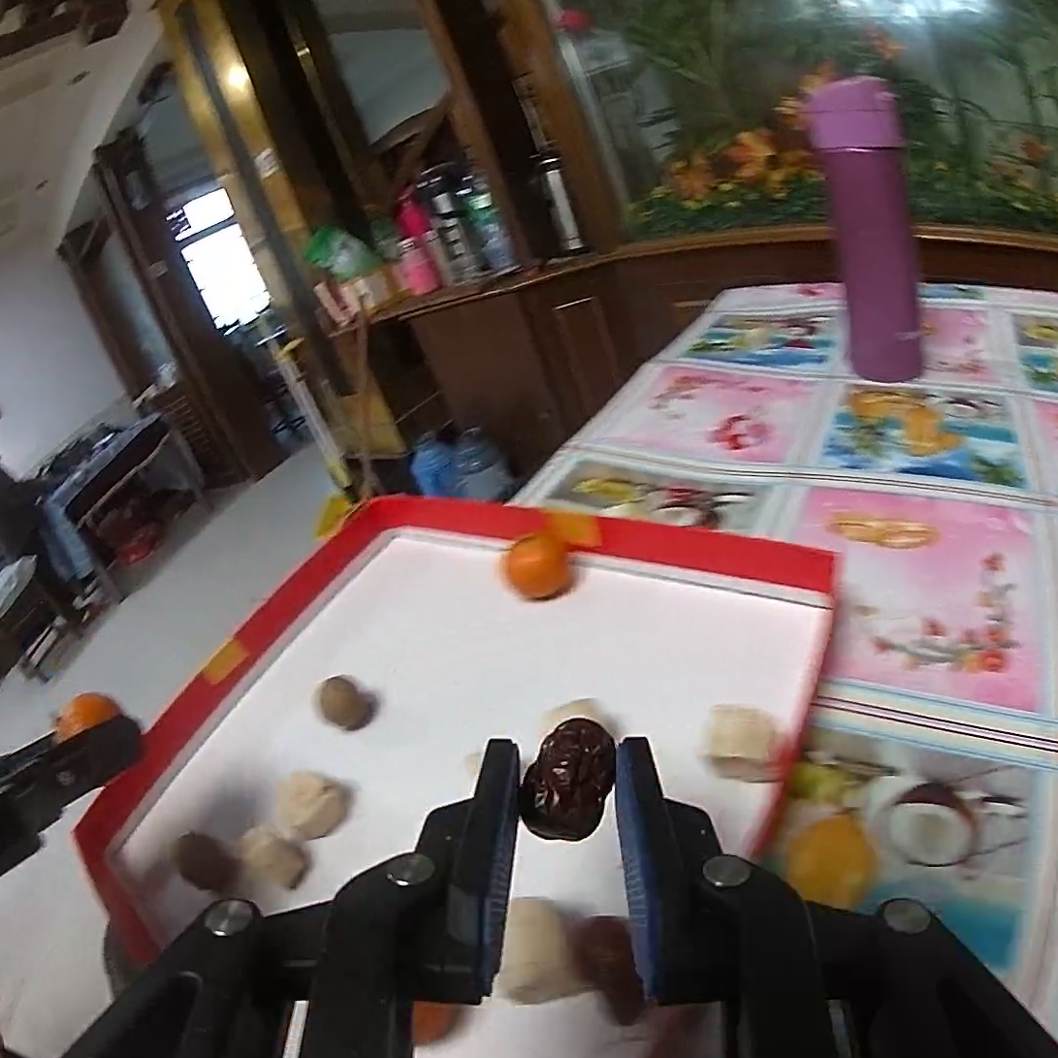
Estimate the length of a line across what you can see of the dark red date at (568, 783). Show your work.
Actual size ~ 2.8 cm
Opposite edges: (548, 840), (591, 719)
Apparent size = sqrt((591 - 548)**2 + (840 - 719)**2) = 128 px
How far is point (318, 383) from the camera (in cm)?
204.2
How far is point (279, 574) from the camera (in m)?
2.236
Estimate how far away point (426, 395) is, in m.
2.119
